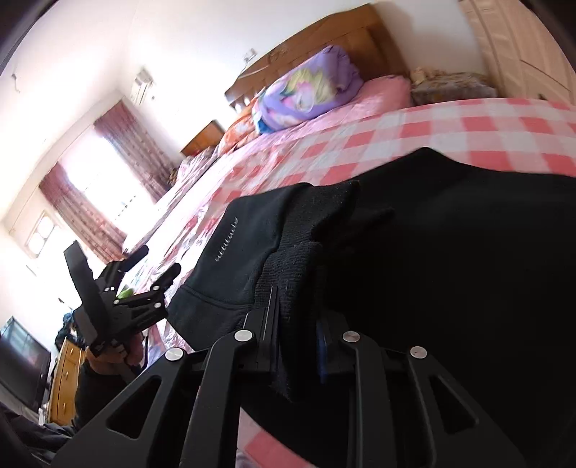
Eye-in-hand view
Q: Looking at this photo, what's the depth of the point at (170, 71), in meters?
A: 2.13 metres
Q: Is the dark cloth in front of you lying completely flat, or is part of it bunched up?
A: Part of it is bunched up and raised.
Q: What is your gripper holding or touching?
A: Dark fabric
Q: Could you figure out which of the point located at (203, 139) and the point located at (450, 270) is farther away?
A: The point located at (203, 139)
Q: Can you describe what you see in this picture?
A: A gripper is handling dark fabric on a bed with a red-and-white checked cover, with a purple patterned pillow near the wooden headboard and another hand-held gripper at the left by a curtained window.
